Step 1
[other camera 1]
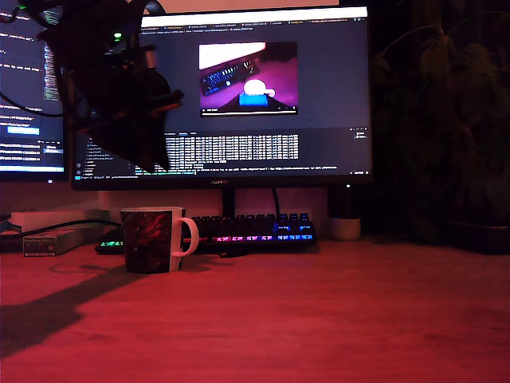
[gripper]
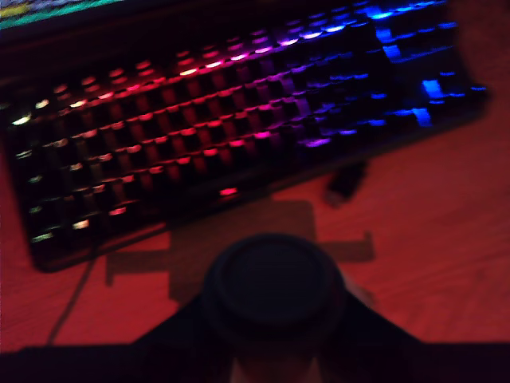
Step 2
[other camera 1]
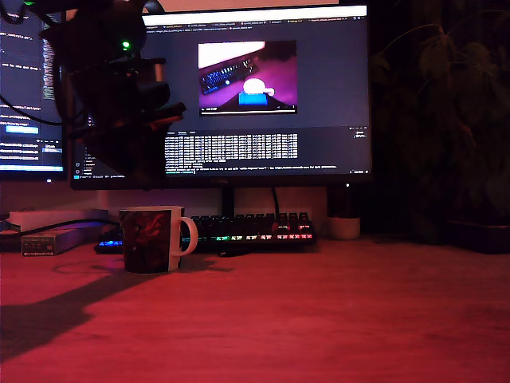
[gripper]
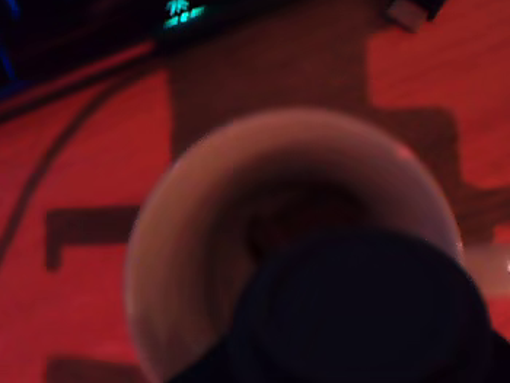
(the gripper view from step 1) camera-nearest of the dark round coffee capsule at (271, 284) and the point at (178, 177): The dark round coffee capsule at (271, 284)
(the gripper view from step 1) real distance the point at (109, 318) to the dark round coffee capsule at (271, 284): 20 centimeters
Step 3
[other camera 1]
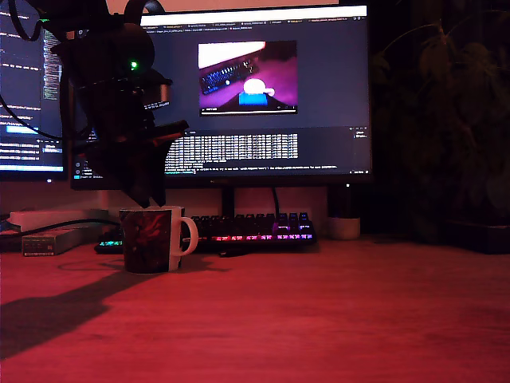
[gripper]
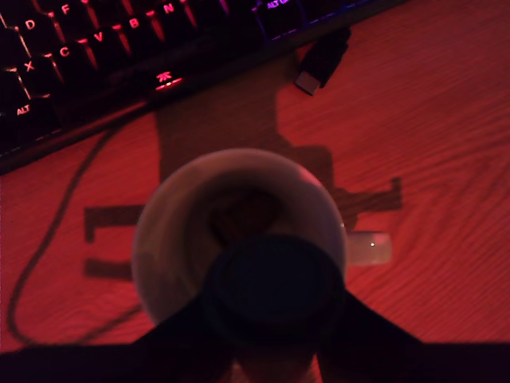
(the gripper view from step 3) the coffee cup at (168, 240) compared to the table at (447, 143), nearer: The coffee cup
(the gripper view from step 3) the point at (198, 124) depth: 22 centimeters
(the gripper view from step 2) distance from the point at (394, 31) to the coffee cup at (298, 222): 8 centimeters
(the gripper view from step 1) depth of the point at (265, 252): 8 centimeters
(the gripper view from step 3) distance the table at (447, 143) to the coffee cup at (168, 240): 17 centimeters
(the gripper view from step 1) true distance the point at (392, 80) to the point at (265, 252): 24 centimeters
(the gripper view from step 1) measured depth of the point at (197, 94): 26 centimeters
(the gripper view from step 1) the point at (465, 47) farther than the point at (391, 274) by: 8 centimeters
